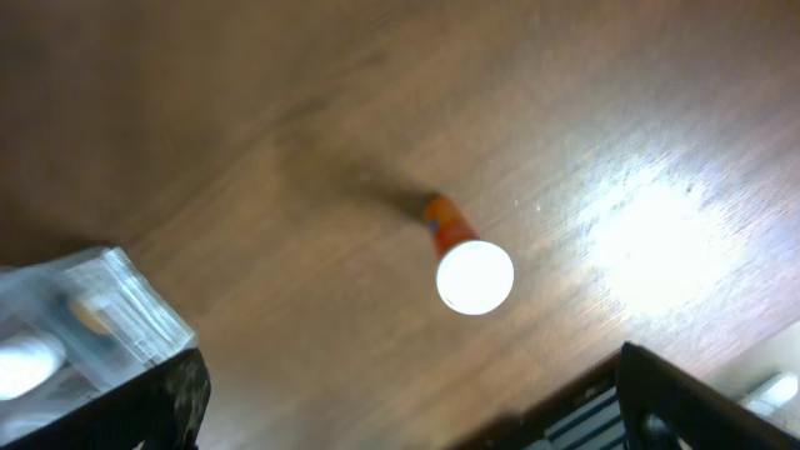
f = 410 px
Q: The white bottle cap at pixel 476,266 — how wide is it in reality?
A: I'd estimate 3.4 cm.
